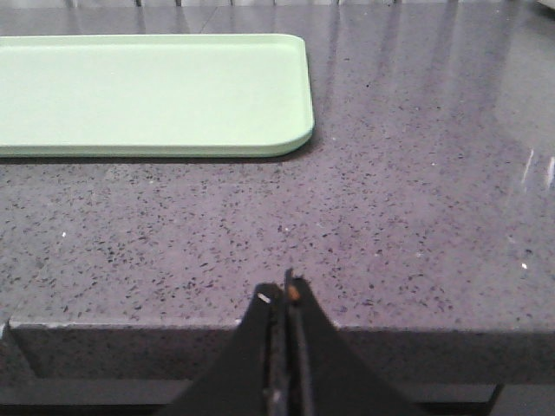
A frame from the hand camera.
<question>From where this photo was taken, how far away is pixel (42, 169)? No need to be exact. Reply in plain English.</question>
<answer>The depth is 27 centimeters.</answer>
<question>Pixel (368, 375) — depth? No need to be exact. Reply in plain English.</question>
<answer>7 centimeters, roughly.</answer>
<question>In this image, which is closer: pixel (447, 194) or pixel (512, 312)? Reply in plain English.</question>
<answer>Pixel (512, 312) is nearer the lens.</answer>
